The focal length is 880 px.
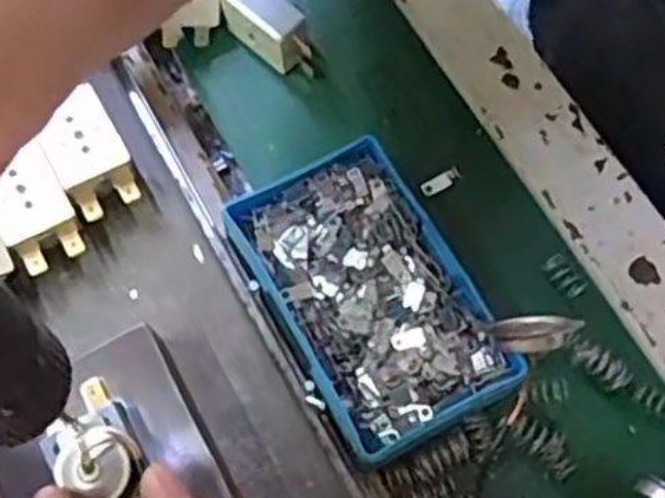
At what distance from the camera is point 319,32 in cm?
39.4

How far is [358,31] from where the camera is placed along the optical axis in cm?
39.8

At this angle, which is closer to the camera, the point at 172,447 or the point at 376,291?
the point at 172,447

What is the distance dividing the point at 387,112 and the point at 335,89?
0.084 feet

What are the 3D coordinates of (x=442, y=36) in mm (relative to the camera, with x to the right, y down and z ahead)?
(50, -96, 398)

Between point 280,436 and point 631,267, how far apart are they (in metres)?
0.158

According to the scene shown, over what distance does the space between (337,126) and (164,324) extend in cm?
12.1

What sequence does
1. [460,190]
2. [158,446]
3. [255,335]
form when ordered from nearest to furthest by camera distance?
[158,446]
[255,335]
[460,190]

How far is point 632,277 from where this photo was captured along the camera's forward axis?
0.357 meters

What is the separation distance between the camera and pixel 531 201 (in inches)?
14.54

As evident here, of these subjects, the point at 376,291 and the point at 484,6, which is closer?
the point at 376,291

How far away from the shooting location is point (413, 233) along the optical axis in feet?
1.140

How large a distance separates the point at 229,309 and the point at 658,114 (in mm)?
207

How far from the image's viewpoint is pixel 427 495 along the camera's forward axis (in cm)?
32.5

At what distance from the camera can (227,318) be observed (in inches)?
12.91

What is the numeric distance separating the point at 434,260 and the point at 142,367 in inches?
4.70

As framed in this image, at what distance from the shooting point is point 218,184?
14.65 inches

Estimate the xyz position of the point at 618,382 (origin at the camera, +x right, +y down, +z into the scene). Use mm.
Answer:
(109, 51, 338)

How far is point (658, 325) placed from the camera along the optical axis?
13.74 inches

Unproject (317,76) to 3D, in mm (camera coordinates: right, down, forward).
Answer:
(-7, -77, 395)

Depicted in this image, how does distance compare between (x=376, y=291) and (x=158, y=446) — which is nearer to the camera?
(x=158, y=446)

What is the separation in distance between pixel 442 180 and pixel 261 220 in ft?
0.266

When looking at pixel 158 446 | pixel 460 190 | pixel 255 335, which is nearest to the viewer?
pixel 158 446
